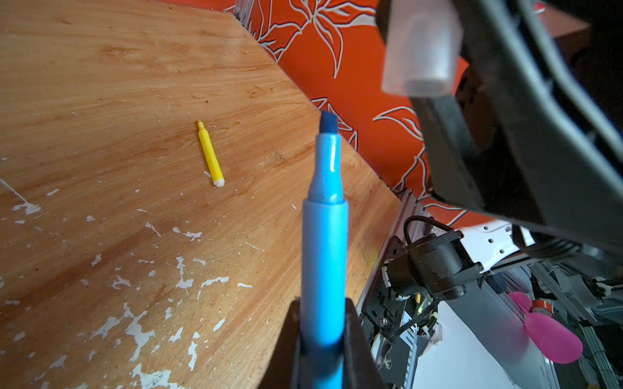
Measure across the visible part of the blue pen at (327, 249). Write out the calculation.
True size ≈ 1.4 cm
Opposite edges: (302, 249), (346, 250)
Size in pixels = √((346 - 302)² + (250 - 249)²) = 44 px
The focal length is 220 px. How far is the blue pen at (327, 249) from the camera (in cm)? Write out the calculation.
Distance = focal length · true size / size in pixels = 220 · 1.4 / 44 = 7.0 cm
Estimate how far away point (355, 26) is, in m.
0.561
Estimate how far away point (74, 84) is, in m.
0.296
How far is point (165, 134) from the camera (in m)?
0.330
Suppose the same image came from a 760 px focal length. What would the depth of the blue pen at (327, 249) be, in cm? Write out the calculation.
Distance = focal length · true size / size in pixels = 760 · 1.4 / 44 = 24.2 cm
